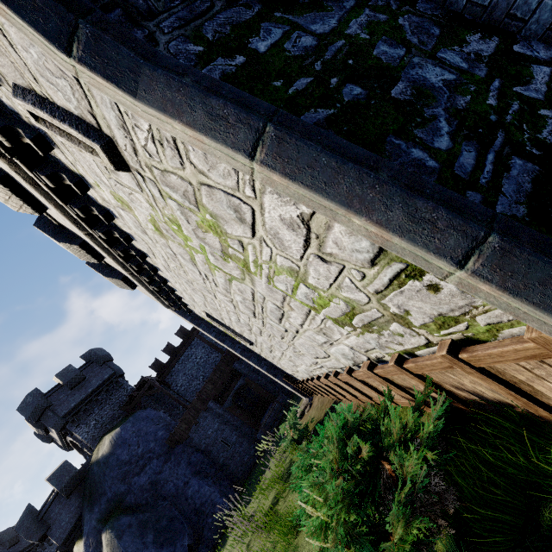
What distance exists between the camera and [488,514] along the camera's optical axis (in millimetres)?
2555

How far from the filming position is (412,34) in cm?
248

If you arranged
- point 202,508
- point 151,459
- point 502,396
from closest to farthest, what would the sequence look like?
point 502,396
point 202,508
point 151,459

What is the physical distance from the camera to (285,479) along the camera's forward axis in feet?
30.4

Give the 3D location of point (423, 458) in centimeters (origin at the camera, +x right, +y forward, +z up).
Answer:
(143, 269, -178)

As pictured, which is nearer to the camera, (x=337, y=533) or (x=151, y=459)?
(x=337, y=533)

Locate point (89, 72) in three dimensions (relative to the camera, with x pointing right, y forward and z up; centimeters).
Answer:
(-126, 187, 138)

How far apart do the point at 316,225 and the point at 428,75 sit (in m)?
1.53

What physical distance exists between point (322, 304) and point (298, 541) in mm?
5895

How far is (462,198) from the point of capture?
58.4 inches

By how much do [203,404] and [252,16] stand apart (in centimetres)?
2122

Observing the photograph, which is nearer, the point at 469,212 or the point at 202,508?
the point at 469,212

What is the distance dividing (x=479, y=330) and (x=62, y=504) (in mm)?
27581

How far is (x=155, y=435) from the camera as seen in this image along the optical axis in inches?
753

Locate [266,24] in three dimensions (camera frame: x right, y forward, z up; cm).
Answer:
(-9, 241, 219)

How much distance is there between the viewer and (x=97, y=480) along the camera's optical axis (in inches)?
723

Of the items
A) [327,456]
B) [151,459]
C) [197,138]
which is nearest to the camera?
[197,138]

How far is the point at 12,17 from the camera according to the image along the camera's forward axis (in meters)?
1.86

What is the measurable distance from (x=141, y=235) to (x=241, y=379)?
16.5 m

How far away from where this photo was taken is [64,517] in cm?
1859

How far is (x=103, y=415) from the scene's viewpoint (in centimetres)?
2272

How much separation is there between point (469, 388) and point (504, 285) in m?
2.00

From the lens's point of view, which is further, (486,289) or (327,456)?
(327,456)
